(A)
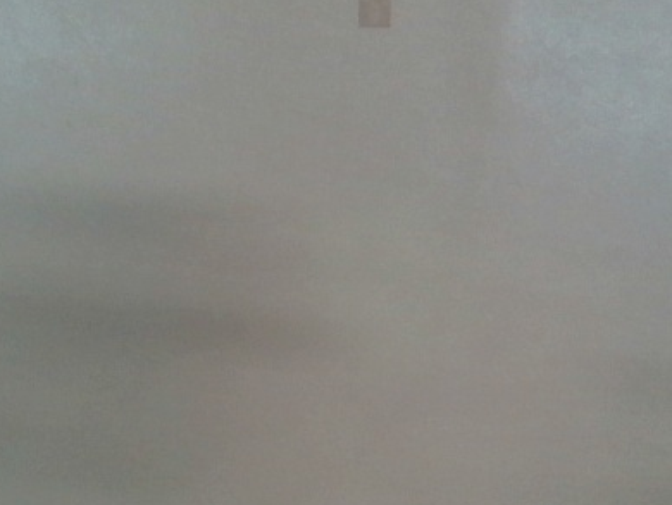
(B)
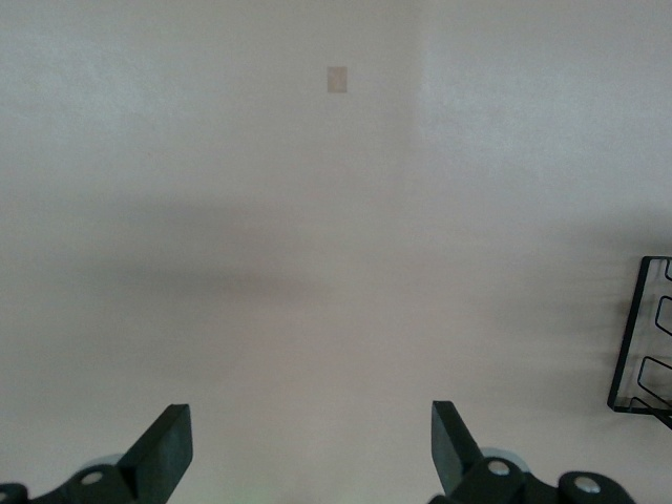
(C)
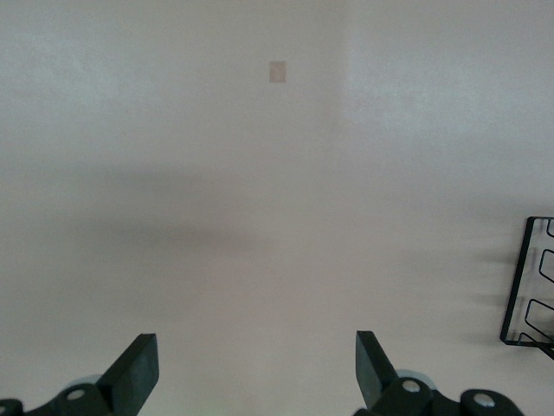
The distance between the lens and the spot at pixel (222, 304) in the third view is 0.577 m.
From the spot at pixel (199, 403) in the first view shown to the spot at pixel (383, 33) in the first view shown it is 0.336 m.
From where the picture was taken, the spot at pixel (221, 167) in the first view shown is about 0.532 m away.
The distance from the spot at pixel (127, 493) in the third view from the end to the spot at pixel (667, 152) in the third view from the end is 0.534 m.
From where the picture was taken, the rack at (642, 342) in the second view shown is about 0.557 m away.
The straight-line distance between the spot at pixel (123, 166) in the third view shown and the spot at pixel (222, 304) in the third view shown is 0.278 m.
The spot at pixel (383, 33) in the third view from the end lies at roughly 0.503 m from the camera.
